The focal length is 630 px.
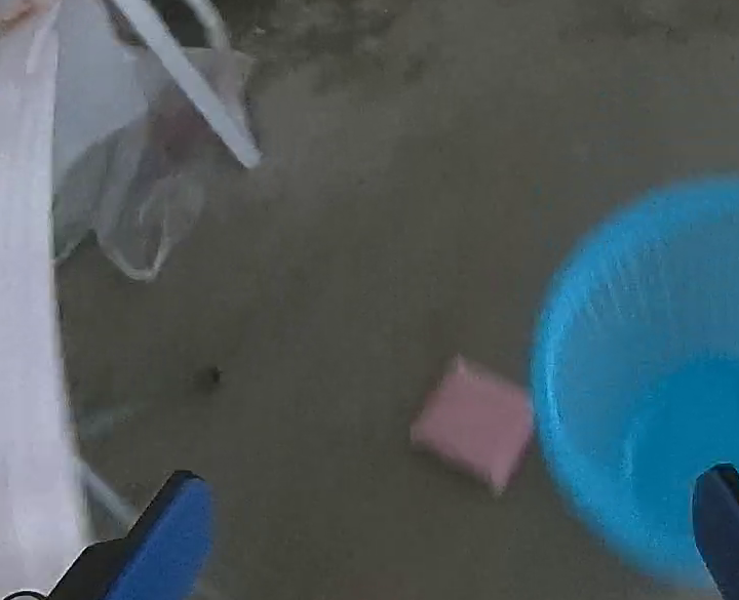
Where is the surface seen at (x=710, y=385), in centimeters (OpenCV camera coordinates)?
(28.8, 7.3, 48.1)

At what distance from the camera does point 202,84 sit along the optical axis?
86.7 cm

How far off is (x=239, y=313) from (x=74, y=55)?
748mm

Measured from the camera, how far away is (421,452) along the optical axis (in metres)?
0.637

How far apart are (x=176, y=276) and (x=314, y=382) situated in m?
0.357

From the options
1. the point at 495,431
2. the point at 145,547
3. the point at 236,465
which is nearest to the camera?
the point at 145,547

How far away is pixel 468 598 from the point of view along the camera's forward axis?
539 mm

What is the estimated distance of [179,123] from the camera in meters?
1.184

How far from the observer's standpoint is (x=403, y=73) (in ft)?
3.218

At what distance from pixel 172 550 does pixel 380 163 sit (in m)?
0.822

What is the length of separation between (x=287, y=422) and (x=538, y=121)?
1.637ft

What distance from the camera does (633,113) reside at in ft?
2.410

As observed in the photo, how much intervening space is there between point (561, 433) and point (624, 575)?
261 mm

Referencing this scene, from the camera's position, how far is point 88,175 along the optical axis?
1.207m

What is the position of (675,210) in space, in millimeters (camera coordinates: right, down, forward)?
(214, -64, 407)

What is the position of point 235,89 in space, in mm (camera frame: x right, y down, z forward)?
(-249, -378, 1091)

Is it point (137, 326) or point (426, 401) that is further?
point (137, 326)

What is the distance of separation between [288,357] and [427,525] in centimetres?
28.6

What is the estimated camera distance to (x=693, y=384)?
48.9 centimetres

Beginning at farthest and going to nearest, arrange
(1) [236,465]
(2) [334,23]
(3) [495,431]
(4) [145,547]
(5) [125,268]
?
(2) [334,23] > (5) [125,268] > (1) [236,465] > (3) [495,431] > (4) [145,547]

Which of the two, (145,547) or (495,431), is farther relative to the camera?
(495,431)

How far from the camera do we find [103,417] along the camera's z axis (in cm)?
89.5

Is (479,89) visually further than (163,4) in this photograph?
No
